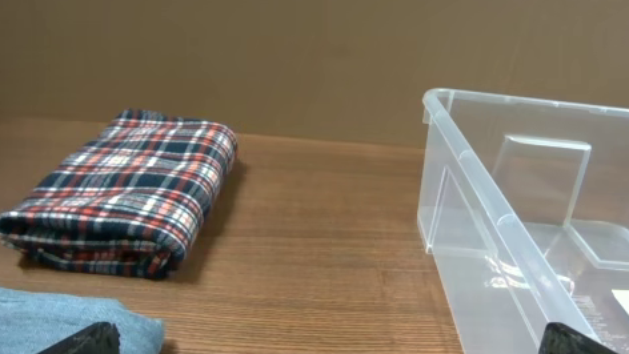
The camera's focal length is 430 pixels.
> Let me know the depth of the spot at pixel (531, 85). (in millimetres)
586
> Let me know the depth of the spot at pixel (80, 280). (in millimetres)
347
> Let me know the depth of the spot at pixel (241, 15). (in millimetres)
552
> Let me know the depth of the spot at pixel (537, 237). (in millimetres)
440
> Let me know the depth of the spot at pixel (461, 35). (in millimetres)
555
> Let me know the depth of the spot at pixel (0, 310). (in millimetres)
266
